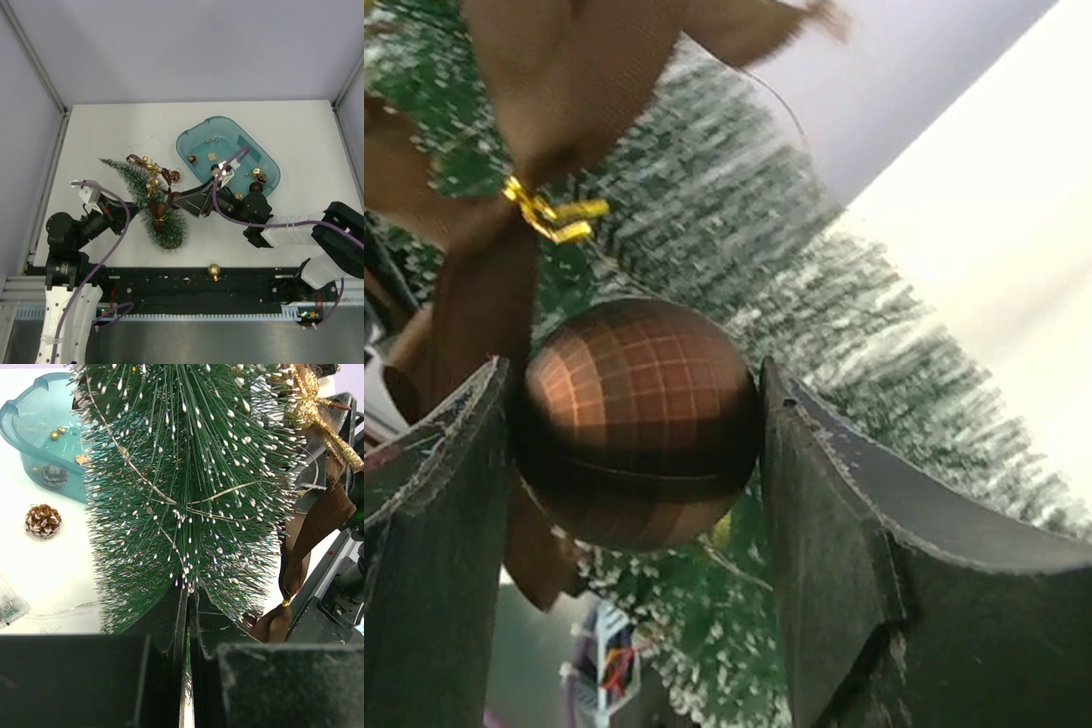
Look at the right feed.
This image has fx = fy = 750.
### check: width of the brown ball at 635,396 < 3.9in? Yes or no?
yes

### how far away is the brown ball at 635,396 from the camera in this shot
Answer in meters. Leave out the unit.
0.123

